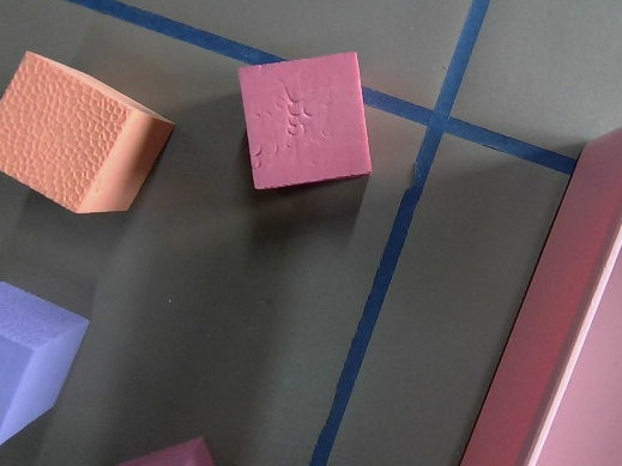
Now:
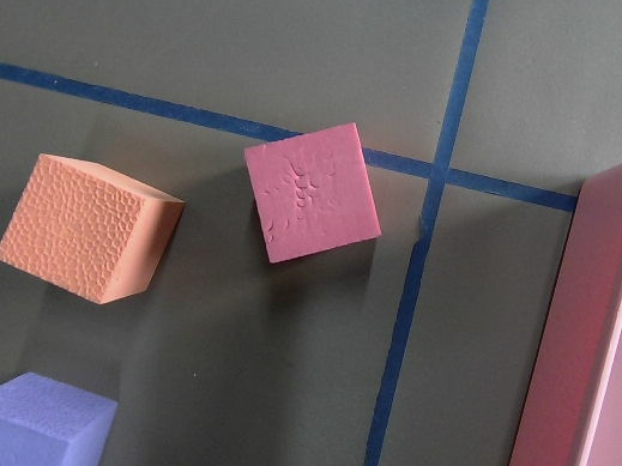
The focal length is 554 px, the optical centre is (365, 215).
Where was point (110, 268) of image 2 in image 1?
[90, 177]
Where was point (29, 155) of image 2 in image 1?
[17, 58]
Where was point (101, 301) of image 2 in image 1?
[78, 210]
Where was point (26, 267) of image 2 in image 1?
[4, 167]
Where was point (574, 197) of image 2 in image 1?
[574, 159]
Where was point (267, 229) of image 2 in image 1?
[255, 153]
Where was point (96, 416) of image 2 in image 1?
[66, 329]
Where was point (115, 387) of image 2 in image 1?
[88, 305]
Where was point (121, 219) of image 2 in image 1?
[105, 128]
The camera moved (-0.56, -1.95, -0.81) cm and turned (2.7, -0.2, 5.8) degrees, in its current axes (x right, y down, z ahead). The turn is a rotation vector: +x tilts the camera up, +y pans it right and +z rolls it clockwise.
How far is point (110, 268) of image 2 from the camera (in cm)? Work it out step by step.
In image 1: (90, 177)
Lens distortion: small
Without the rotation = (90, 177) rotated by (-2.7, 0.2, -5.8) degrees = (92, 231)
Parallax in y = 231 - 268 = -37 px
Pixels from centre = 231 - 215 = 16 px
Depth = (focal length × move down - pixels from centre × move ahead) / parallax = (554 × (-1.95) - 16 × (-0.81)) / (-37) = (-1080.3 - (-12.96)) / (-37) = -1067.34 / (-37) = 28.8 cm
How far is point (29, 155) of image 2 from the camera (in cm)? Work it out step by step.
In image 1: (17, 58)
Lens distortion: small
Without the rotation = (17, 58) rotated by (-2.7, 0.2, -5.8) degrees = (11, 121)
Parallax in y = 121 - 155 = -34 px
Pixels from centre = 121 - 215 = -94 px
Depth = (focal length × move down - pixels from centre × move ahead) / parallax = (554 × (-1.95) - (-94) × (-0.81)) / (-34) = (-1080.3 - 76.14) / (-34) = -1156.44 / (-34) = 34.0 cm
